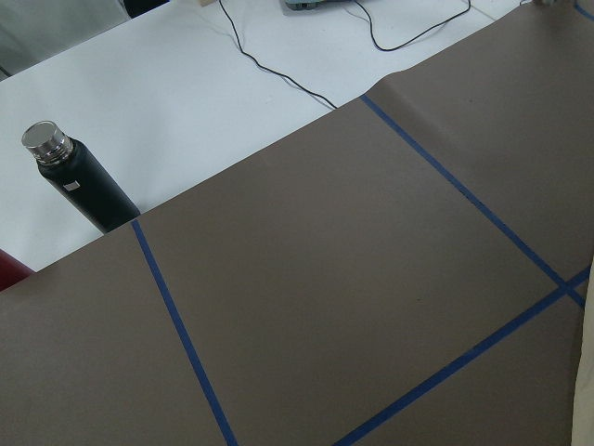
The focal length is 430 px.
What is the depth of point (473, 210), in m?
0.555
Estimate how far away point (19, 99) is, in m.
0.999
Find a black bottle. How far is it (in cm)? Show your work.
Location: (67, 163)
Edges: (62, 193), (96, 159)
Span in the image = √((96 - 62)² + (193 - 159)²) = 48 px
Physical span ≈ 6.6 cm
Depth = focal length · physical span / span in the image = 430 · 6.6 / 48 = 59.1 cm
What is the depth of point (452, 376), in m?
0.457
